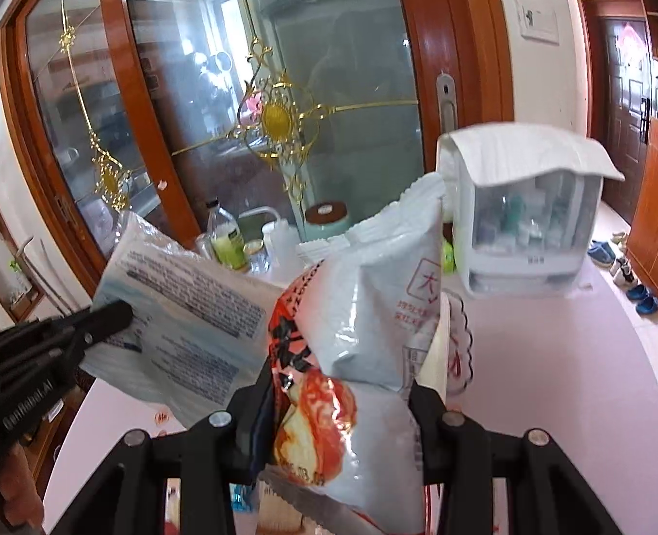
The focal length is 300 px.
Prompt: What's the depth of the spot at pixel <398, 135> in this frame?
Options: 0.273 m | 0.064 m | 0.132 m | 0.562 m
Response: 0.562 m

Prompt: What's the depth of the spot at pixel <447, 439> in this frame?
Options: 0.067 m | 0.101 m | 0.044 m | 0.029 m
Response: 0.067 m

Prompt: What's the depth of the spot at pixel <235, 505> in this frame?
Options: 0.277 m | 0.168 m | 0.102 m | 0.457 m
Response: 0.277 m

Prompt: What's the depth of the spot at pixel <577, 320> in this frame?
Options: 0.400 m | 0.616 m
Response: 0.400 m

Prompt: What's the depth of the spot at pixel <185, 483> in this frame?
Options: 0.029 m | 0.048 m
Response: 0.048 m

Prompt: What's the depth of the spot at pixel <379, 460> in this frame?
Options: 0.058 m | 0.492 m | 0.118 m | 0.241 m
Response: 0.058 m

